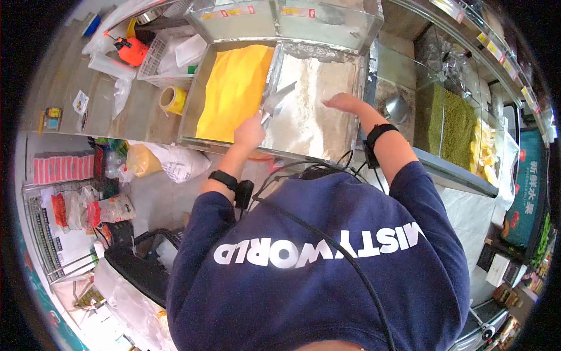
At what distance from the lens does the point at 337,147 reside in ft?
1.902

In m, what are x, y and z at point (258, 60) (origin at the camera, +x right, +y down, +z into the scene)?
(-0.110, -0.458, 0.550)

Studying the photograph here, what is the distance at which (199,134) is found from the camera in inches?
25.06

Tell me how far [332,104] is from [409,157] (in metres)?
0.262

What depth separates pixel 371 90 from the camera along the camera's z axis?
1.454 feet

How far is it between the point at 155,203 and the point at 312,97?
1.813m

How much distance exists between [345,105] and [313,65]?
314mm

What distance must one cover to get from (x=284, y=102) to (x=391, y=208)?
0.586 m

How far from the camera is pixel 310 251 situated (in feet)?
0.624

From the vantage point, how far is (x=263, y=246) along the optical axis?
7.33 inches

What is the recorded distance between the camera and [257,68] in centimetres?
56.4

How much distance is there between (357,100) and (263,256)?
0.410 metres

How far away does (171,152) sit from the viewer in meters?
1.112

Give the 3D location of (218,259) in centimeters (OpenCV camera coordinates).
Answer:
(-8.3, 9.0, 19.2)

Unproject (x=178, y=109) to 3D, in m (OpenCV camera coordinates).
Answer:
(-0.434, -0.294, 0.570)

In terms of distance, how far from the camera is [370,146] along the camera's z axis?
34.1 cm

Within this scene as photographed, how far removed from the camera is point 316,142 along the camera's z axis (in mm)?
573
